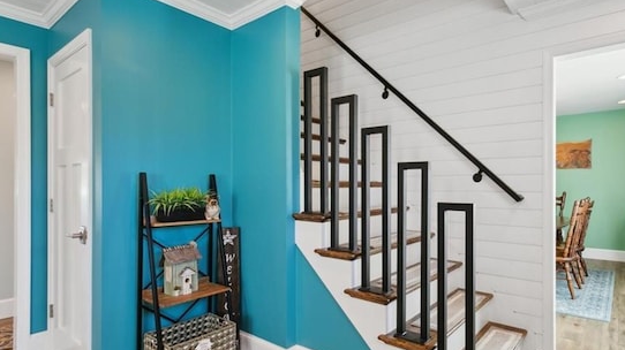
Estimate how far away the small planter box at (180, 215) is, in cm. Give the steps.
Edge pixels: (154, 216), (205, 213)
Real size: about 28.9 cm
Size in pixels = sqrt((205 - 154)^2 + (216 - 213)^2) = 51 px
Focal length: about 360 px
Depth = focal length * real size / size in pixels = 360 * 28.9 / 51 = 204.0 cm
